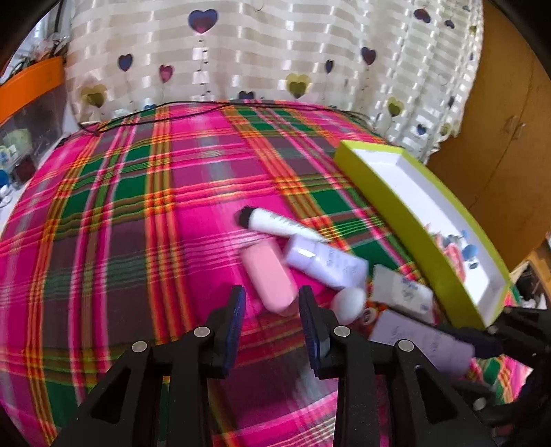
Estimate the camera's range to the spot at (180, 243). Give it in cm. 15 cm or so.
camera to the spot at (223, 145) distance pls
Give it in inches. Estimated at 10 in.
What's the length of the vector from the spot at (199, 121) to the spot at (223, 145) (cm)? My estimate is 11 cm.
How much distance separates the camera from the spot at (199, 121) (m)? Looks like 0.31 m.
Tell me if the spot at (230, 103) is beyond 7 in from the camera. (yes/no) yes
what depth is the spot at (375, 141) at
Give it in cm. That's 38 cm.
